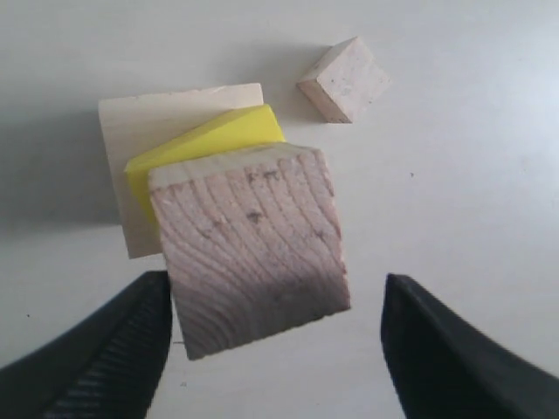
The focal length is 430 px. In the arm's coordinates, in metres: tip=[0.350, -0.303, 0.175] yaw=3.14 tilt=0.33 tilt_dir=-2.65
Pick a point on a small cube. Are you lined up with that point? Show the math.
Small cube: pixel (346, 80)
Where the gripper would land: (283, 304)
Gap right in the picture ≈ 0.089 m
Gap up in the picture ≈ 0.067 m
Picture right, in the arm's axes = (cos(yaw), sin(yaw)) = (cos(3.14), sin(3.14)) = (-1.000, 0.002)
Picture up, in the arm's axes = (-sin(yaw), cos(yaw)) = (-0.002, -1.000)
Move = gap right * picture right + gap up * picture up = 0.089 * (-1.000, 0.002) + 0.067 * (-0.002, -1.000) = (-0.089, -0.067) m
Goal = tip + move = (0.350, -0.303) + (-0.089, -0.067) = (0.261, -0.370) m
Length of the move = sqrt((-0.089)^2 + (-0.067)^2) = 0.111 m
Lined up (within 0.02 m)? 0.111 >= 0.02, so no
